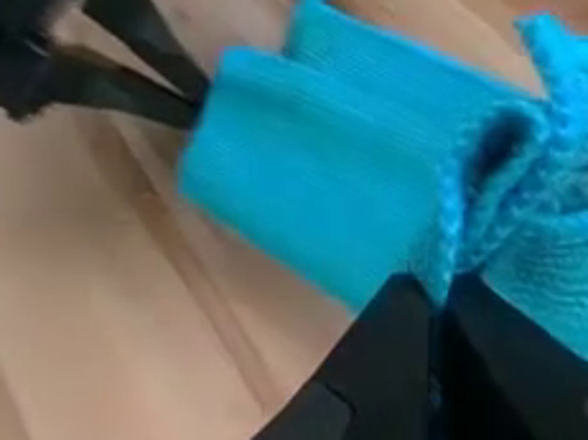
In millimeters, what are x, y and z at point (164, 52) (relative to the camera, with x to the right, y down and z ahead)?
(-45, -59, 290)

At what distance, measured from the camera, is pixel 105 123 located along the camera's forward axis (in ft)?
1.14

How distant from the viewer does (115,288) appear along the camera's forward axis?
1.045 feet

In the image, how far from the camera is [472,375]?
82 millimetres

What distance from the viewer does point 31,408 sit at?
1.055 ft

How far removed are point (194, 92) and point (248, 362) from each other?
0.10 meters

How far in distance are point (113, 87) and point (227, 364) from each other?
103mm

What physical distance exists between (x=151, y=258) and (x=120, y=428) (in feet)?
0.20

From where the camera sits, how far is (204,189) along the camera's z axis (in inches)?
11.40

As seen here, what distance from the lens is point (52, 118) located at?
14.28 inches

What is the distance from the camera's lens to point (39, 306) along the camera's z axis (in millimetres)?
335

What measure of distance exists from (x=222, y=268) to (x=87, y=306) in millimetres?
61

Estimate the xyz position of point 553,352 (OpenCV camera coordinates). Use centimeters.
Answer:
(2.5, 1.3, 8.0)

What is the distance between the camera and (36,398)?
0.32 m

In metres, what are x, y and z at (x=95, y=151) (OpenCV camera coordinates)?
(-0.080, -0.029, 0.345)

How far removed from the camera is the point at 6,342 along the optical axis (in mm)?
337
